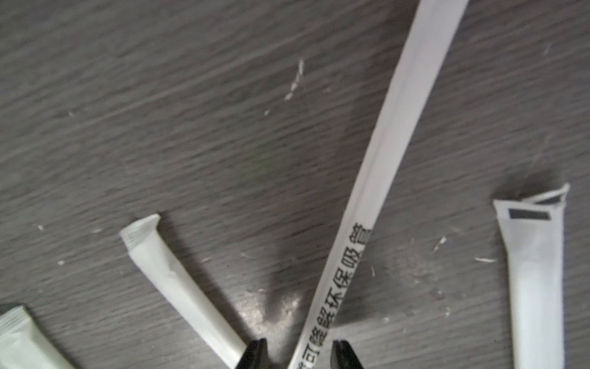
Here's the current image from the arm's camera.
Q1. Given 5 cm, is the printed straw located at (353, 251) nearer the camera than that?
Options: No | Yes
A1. No

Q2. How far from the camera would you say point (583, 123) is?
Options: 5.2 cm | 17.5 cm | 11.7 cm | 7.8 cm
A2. 7.8 cm

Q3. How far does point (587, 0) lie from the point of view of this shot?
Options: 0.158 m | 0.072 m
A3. 0.072 m

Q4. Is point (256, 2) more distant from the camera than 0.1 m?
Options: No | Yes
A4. No

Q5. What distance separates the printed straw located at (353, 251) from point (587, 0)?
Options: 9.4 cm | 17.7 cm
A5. 9.4 cm

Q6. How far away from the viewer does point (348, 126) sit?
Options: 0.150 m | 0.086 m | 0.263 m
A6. 0.086 m

